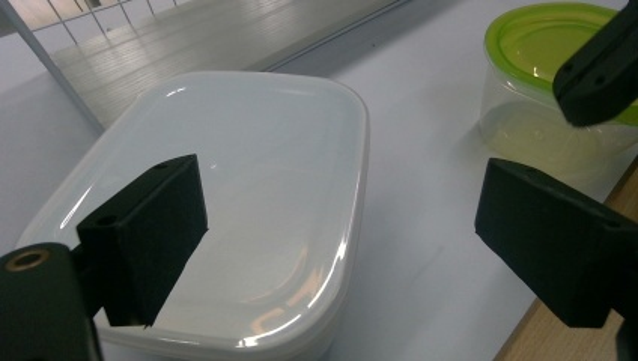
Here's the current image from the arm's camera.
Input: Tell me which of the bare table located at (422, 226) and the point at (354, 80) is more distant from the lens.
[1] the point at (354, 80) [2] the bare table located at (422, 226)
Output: [1]
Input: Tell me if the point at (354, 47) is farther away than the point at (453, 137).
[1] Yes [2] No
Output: [1]
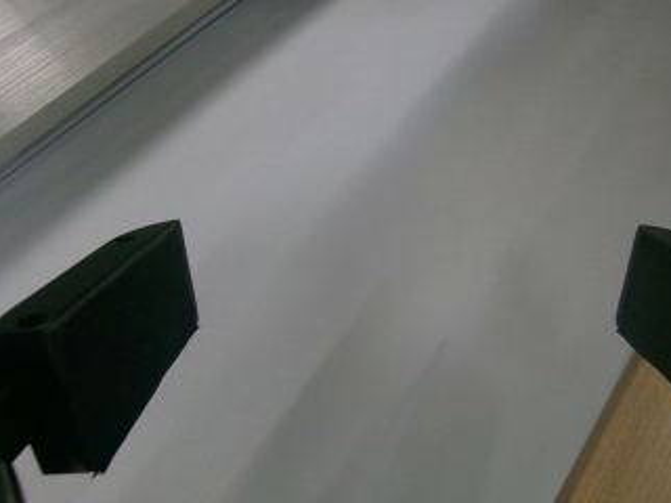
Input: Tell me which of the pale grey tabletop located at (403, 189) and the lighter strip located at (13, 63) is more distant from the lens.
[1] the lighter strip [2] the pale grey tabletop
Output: [1]
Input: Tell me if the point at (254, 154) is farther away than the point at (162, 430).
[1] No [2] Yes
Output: [2]
